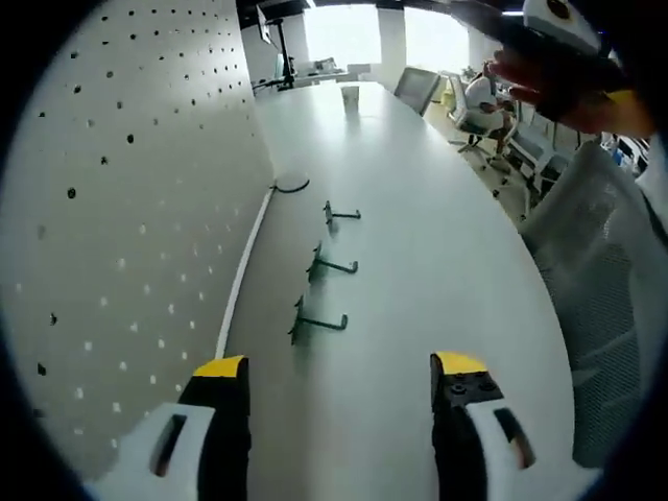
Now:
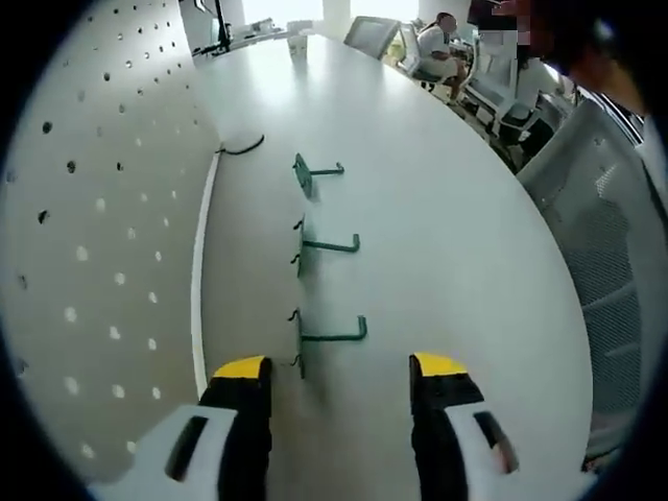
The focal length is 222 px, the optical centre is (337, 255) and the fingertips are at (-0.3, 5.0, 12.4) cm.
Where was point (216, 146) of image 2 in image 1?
[270, 182]
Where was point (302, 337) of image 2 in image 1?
[300, 318]
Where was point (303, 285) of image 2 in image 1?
[310, 288]
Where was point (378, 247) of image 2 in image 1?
[371, 272]
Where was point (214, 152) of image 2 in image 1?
[268, 187]
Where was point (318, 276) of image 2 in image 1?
[323, 284]
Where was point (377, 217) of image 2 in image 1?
[377, 252]
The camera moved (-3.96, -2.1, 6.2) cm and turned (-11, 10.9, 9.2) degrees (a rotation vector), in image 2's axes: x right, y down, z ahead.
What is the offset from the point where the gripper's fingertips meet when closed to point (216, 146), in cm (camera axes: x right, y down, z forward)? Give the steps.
Match in image 1: (270, 182)
Lens distortion: too large to triangulate
Estimated depth ≈ 21.3 cm
Right of the camera ≈ -14.5 cm
Down from the camera ≈ -13.0 cm
From the fingertips = (right, down, depth) − fingertips = (-14.5, -13.0, 21.3) − (-0.3, 5.0, 12.4) = (-14.2, -18.0, 8.9) cm
If I closed now, would that point be between the fingertips? no
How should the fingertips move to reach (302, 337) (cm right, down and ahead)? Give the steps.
Match in image 1: (300, 318)
Lens distortion: small
Corrected for the turn = (300, 318) rotated by (11, -10.9, -9.2) degrees = (265, 284)
Shift in y = 284 − 337 = -53 px
Pixels from centre = 284 − 255 = 29 px
Depth = (focal length × move down − pixels from centre × move ahead) ÷ shift = (222 × (-2.1) − 29 × 6.2) ÷ (-53) = (-466.2 − 179.8) ÷ (-53) = -646 ÷ (-53) = 12.2 cm
Right of the camera ≈ -2.0 cm
Down from the camera ≈ 4.8 cm
From the fingertips = (right, down, depth) − fingertips = (-2.0, 4.8, 12.2) − (-0.3, 5.0, 12.4) = (-1.7, -0.2, -0.2) cm
If I closed now, would that point be between the fingertips? yes
